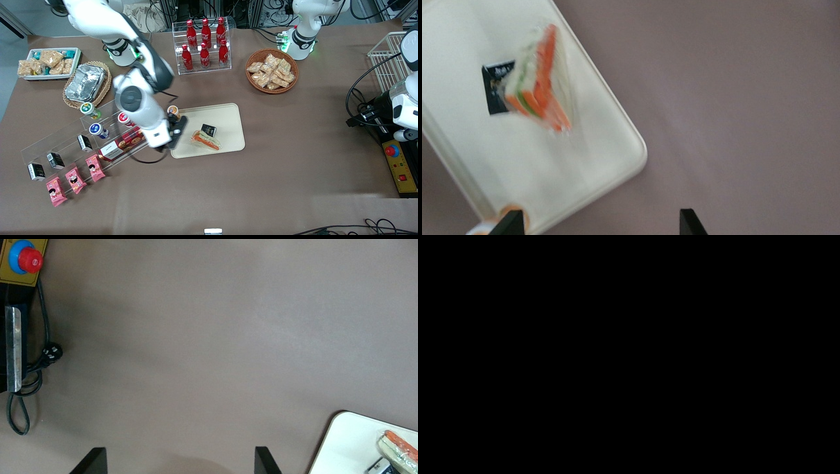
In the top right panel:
[request] Please report the distance between the fingertips and the tray at (458, 43).
[reply] around 0.376 m
